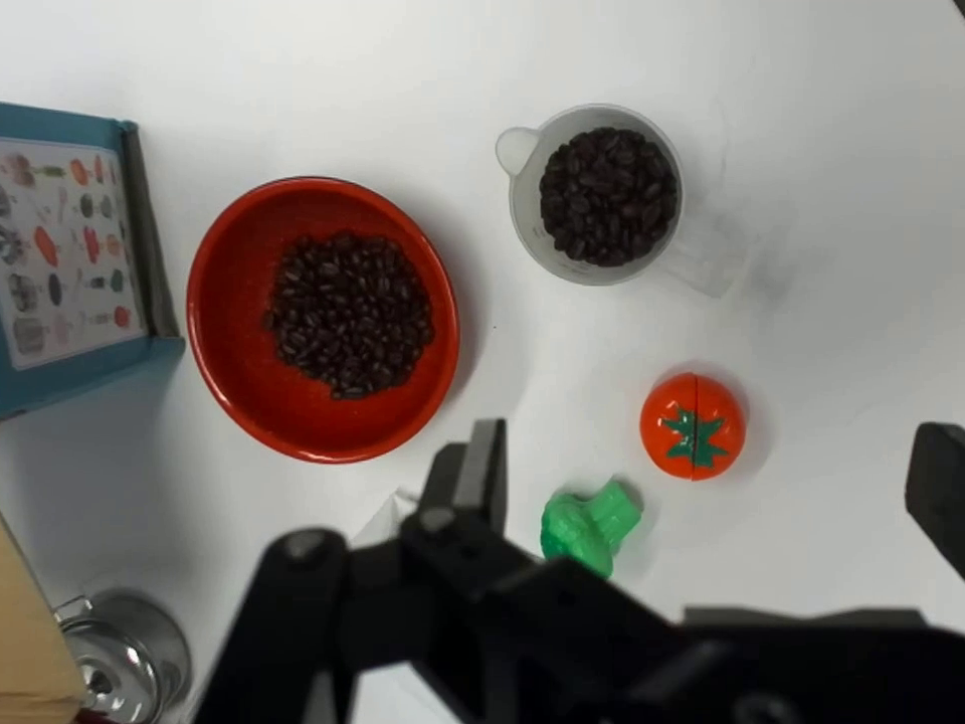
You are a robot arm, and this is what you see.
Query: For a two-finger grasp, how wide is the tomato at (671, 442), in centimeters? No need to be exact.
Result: 6 cm.
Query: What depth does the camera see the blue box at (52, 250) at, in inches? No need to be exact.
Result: 15 in.
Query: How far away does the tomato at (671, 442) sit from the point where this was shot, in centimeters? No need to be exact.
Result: 40 cm.
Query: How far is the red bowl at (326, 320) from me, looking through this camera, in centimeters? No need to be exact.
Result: 46 cm.
